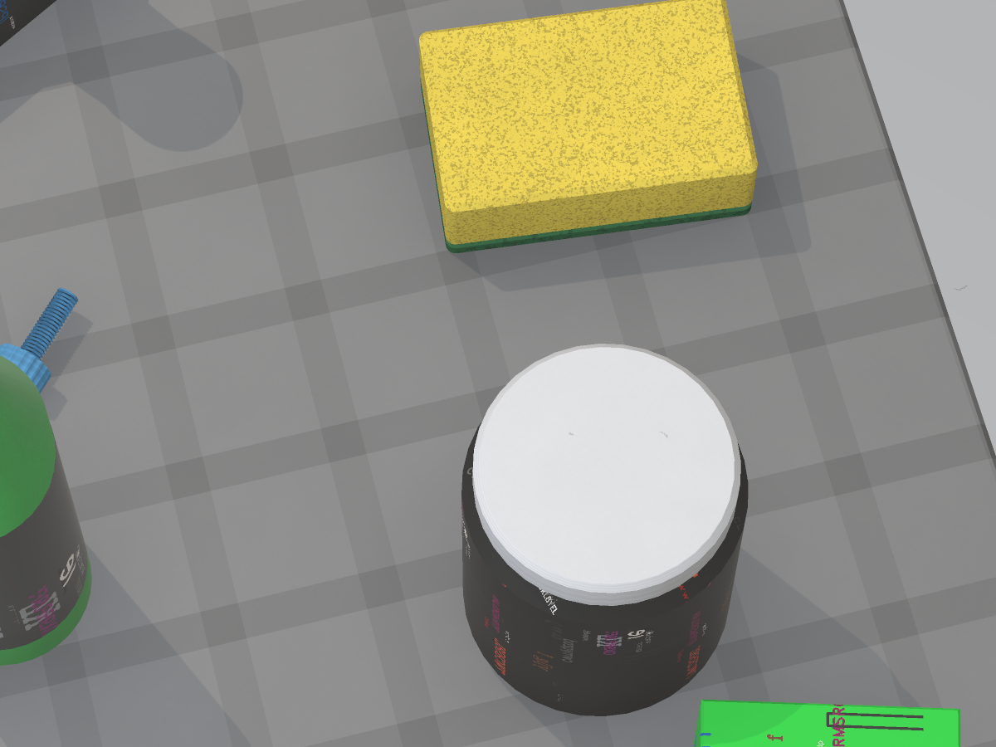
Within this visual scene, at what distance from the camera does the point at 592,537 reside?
3.454 ft

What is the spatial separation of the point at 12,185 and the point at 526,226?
0.174 metres

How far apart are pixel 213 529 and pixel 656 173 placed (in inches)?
7.25

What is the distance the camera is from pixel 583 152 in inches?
46.82

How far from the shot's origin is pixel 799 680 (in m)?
1.155

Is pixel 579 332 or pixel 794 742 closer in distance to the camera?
pixel 794 742

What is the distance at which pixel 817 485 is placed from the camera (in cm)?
118.1

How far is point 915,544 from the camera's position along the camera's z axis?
1.173 m

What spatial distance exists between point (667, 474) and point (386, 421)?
15.5 cm

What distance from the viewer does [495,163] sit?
46.75 inches

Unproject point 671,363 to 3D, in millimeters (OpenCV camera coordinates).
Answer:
(51, -3, 1075)

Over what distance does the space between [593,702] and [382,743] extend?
0.227 feet

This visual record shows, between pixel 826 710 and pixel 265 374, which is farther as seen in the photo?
pixel 265 374

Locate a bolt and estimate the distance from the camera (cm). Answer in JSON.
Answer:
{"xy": [41, 339], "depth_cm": 118.7}

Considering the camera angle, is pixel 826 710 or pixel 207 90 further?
pixel 207 90

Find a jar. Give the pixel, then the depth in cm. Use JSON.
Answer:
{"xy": [602, 529], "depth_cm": 105.4}

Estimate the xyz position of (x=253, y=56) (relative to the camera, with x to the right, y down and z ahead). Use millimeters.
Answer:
(-83, -108, 1242)

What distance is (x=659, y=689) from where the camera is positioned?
1.133 metres

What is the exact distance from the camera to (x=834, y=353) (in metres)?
1.200
